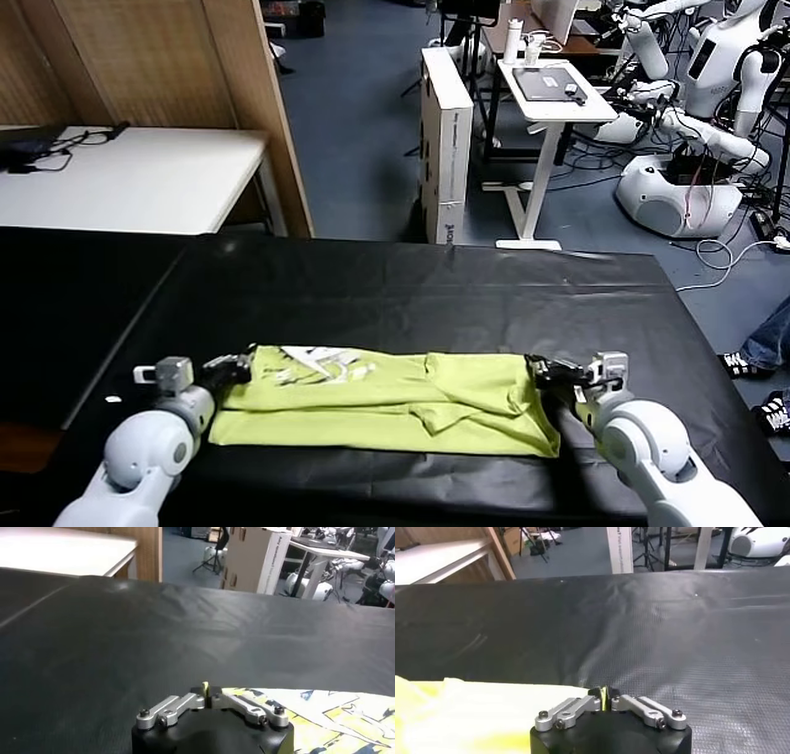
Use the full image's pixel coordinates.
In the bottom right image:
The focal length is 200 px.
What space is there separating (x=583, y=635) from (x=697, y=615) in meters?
0.18

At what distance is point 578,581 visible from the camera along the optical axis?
0.46 metres

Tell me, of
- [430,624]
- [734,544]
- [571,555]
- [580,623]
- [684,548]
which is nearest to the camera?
[580,623]

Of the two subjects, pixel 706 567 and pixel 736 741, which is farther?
pixel 706 567

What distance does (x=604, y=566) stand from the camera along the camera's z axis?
2676 mm

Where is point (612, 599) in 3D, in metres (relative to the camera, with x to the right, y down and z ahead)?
(0.034, -0.084, 0.381)

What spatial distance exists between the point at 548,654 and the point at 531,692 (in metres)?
0.07

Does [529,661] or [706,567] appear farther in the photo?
[706,567]

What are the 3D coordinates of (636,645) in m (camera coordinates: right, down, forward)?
(0.060, 0.001, 0.282)

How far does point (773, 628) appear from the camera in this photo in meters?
0.26

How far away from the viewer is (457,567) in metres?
0.93

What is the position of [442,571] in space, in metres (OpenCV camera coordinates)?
(-0.642, -0.312, 0.856)

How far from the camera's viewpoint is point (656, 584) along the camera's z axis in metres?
0.40

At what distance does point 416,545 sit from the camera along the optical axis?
1.27 meters

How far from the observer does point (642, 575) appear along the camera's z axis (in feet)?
1.42

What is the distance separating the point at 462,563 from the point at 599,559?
217.9 centimetres

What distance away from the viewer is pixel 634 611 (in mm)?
342

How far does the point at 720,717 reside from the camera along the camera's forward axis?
7.57 inches

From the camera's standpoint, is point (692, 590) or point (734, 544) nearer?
point (692, 590)

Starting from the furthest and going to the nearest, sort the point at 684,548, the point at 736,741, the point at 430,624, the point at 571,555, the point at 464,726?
the point at 571,555 > the point at 684,548 > the point at 430,624 > the point at 464,726 > the point at 736,741

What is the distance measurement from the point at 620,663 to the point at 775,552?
104.03 inches

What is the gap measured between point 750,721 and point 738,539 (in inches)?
99.59

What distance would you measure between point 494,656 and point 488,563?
1060 mm
